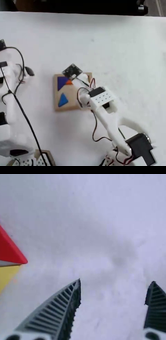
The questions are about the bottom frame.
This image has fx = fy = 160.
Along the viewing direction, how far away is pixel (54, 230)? 14 cm
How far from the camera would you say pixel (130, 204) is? 14 cm
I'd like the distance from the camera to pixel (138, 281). 15 cm
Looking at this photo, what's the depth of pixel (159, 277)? 15 cm
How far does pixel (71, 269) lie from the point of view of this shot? 15 cm
